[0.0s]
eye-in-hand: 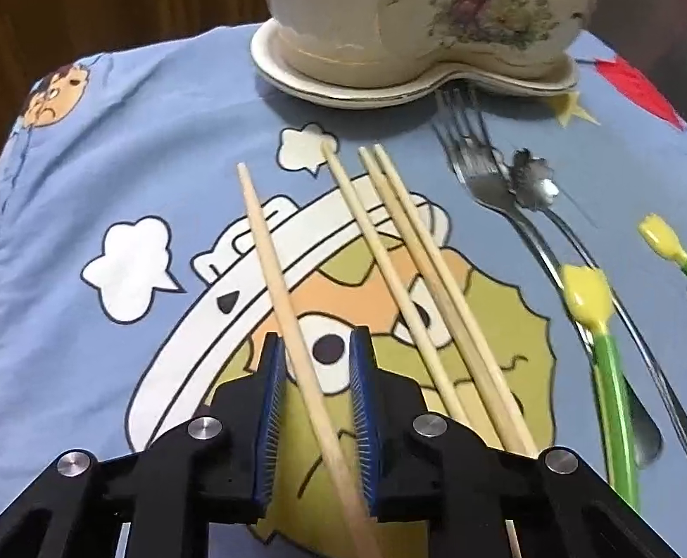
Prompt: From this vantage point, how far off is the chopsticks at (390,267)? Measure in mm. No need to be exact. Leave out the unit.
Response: 155

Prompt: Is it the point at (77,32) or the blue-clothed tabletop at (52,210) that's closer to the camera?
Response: blue-clothed tabletop at (52,210)

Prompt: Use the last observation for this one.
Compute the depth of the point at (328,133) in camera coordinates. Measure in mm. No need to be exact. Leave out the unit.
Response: 191

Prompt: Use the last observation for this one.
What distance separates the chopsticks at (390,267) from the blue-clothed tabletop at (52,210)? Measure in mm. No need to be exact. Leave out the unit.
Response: 141

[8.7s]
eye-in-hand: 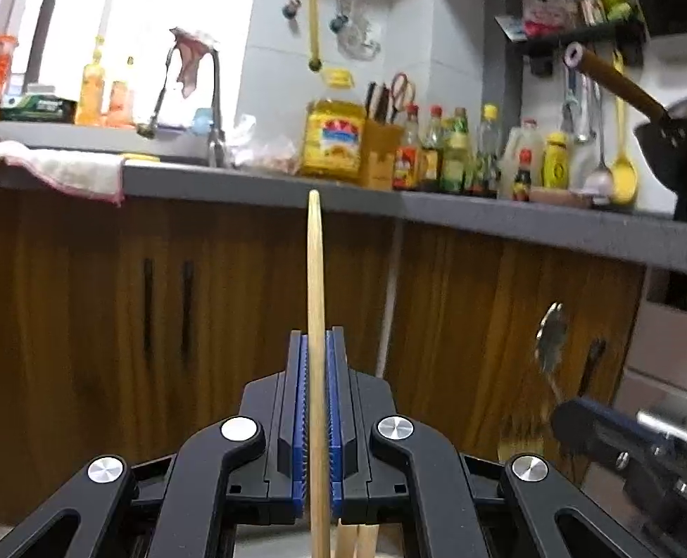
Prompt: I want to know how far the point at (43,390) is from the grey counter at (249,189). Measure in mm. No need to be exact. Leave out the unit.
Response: 479

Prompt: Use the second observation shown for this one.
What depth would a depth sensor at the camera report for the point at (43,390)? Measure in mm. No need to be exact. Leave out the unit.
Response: 568

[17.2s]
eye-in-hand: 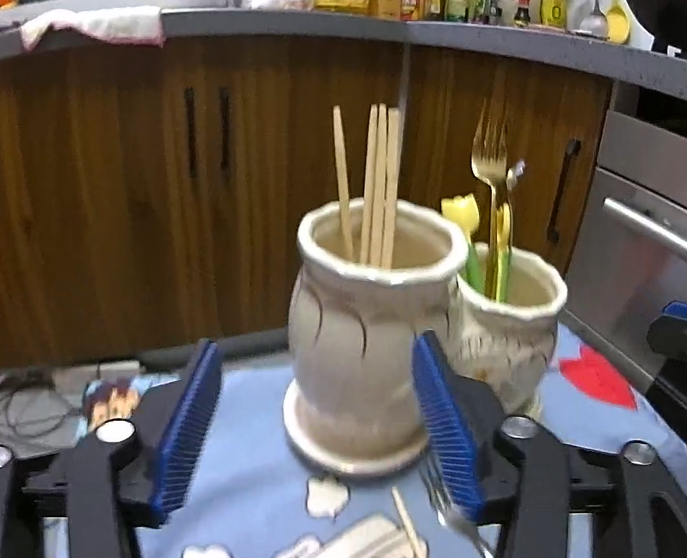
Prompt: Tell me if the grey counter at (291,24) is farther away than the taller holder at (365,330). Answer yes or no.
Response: Yes

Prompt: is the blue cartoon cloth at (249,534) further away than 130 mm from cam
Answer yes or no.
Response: Yes

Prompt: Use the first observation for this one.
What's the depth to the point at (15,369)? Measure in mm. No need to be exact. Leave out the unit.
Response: 119

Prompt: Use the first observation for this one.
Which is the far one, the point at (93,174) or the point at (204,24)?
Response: point at (204,24)

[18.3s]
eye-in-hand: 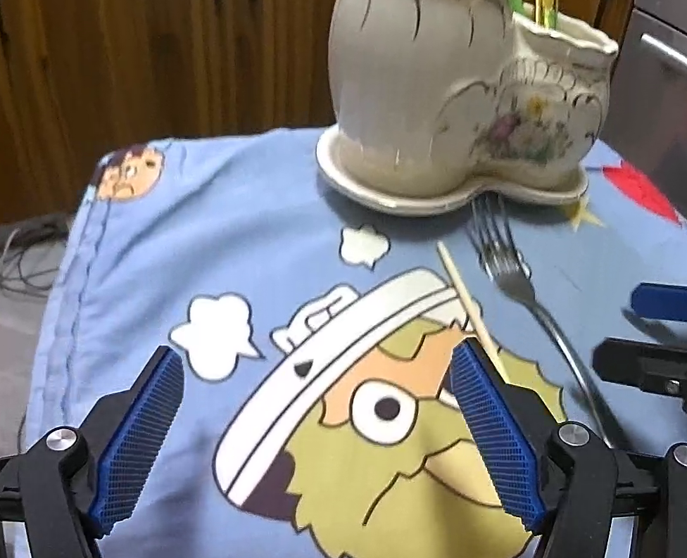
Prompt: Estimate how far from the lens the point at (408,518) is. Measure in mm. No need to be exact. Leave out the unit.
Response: 137

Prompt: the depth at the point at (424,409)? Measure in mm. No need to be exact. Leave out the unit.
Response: 168

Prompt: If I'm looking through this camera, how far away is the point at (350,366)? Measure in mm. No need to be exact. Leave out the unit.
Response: 179

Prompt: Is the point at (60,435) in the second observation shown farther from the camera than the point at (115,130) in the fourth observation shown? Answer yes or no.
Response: No

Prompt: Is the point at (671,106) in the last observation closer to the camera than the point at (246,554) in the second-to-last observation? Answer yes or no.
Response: No

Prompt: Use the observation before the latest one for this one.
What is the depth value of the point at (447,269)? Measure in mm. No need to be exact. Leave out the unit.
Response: 189

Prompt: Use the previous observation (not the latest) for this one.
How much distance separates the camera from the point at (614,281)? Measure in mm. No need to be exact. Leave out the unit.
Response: 492

